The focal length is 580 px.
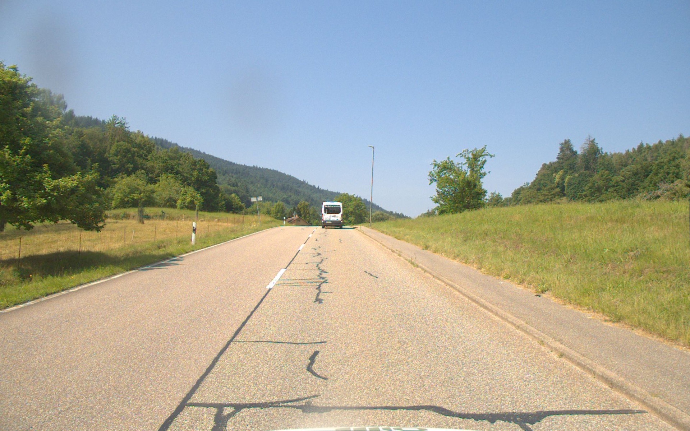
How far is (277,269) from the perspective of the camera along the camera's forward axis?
16.0m

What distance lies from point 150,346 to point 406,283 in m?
7.10

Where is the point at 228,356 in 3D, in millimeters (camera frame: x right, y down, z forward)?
(-1341, 1516, 6390)

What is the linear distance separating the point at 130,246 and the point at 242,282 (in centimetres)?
1237

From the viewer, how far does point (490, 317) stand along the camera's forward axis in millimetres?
8683

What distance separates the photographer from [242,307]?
9.59 m

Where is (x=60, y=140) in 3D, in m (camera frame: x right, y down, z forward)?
(-7.44, -1.75, 14.91)

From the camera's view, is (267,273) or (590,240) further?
(267,273)

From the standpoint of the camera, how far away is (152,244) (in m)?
25.3

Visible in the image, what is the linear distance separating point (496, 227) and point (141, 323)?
1422 cm

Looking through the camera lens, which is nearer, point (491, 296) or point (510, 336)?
point (510, 336)

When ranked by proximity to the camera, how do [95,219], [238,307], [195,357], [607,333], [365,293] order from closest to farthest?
[195,357] < [607,333] < [238,307] < [365,293] < [95,219]

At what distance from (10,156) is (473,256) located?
12.6 m

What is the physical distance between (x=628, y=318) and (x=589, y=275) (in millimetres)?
2456

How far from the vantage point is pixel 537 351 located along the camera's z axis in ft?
21.5

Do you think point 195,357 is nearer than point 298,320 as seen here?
Yes

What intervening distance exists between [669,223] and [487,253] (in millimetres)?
5492

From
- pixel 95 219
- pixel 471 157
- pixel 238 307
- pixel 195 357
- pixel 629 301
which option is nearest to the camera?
pixel 195 357

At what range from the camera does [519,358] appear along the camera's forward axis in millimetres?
6295

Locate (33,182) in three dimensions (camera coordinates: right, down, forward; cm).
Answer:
(-770, -68, 1408)

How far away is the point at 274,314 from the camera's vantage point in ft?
29.4

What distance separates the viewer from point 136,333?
753cm

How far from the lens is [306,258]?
20057 millimetres
